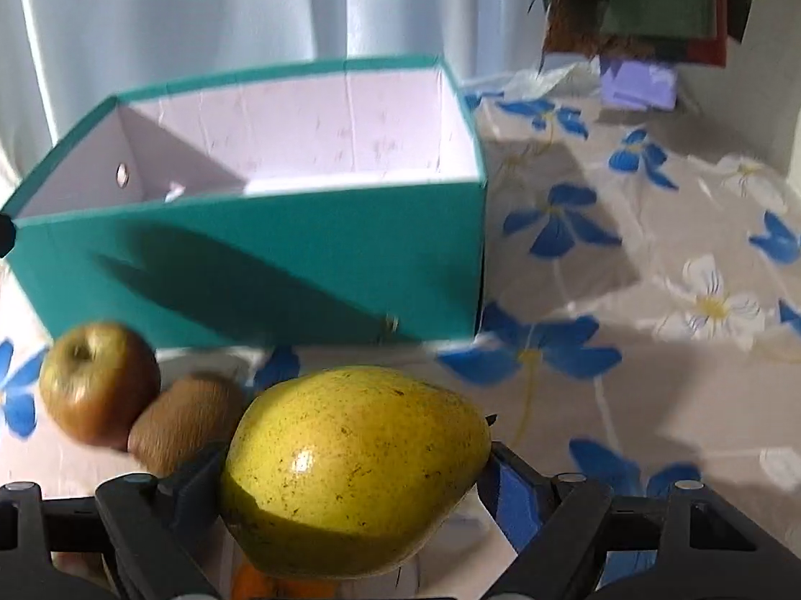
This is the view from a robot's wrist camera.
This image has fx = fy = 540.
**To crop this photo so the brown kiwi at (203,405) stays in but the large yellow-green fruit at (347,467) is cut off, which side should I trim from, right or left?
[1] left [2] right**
2

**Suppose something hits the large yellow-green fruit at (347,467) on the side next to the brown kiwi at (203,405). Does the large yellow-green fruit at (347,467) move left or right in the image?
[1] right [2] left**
1

